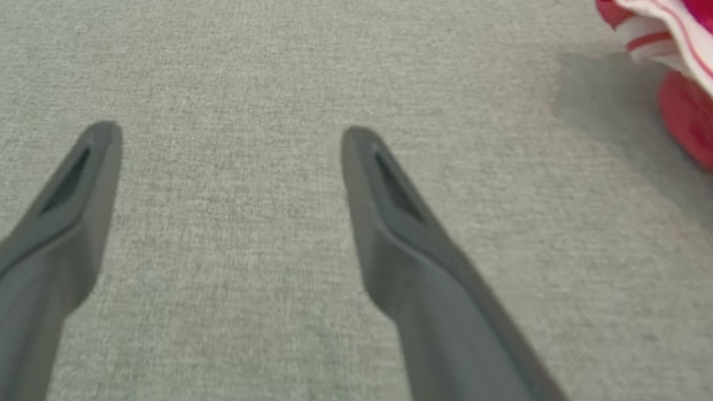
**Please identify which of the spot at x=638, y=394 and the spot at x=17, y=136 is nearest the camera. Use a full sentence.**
Looking at the spot at x=638, y=394 and the spot at x=17, y=136, the camera sits closer to the spot at x=638, y=394.

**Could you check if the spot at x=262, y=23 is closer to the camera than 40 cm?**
Yes.

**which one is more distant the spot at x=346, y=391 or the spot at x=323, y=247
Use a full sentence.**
Between the spot at x=346, y=391 and the spot at x=323, y=247, the object deeper in the scene is the spot at x=323, y=247.

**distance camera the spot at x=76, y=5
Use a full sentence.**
From the viewpoint of this photo, the spot at x=76, y=5 is 25.6 cm away.

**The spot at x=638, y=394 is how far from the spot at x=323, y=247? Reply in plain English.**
Straight-line distance, the spot at x=323, y=247 to the spot at x=638, y=394: 8.2 cm.

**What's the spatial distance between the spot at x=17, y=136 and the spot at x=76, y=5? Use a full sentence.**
The Euclidean distance from the spot at x=17, y=136 to the spot at x=76, y=5 measures 10.4 cm.

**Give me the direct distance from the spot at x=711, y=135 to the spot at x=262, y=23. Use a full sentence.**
The distance from the spot at x=711, y=135 to the spot at x=262, y=23 is 17.0 cm.

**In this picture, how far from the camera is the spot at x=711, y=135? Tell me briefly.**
The scene depth at the spot at x=711, y=135 is 19.7 cm.

